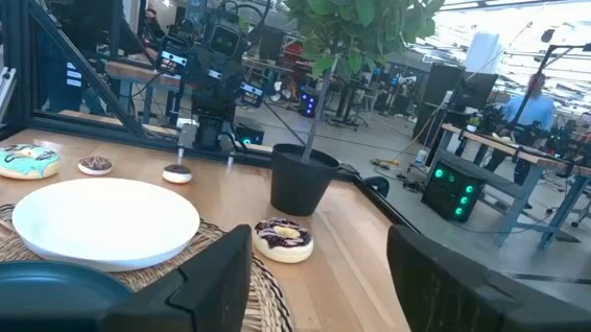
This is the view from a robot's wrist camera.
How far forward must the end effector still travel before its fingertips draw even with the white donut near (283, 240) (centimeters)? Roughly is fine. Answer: The gripper's remaining advance to be level with the white donut near (283, 240) is 29 cm.
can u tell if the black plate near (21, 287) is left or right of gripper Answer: To grasp the black plate near (21, 287), the jaws have to slide left.
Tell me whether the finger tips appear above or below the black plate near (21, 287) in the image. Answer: In the image, the finger tips are above the black plate near (21, 287).
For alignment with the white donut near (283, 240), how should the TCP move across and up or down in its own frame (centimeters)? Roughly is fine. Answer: The in-plane displacement from the gripper axis to the white donut near (283, 240) amounts to 1 cm left and 16 cm down.
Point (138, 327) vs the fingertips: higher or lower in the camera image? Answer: Point (138, 327) is lower in the camera image.
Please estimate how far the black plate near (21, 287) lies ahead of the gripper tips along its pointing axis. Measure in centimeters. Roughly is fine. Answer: The fingertips would draw even with the black plate near (21, 287) after a forward move of 13 cm.
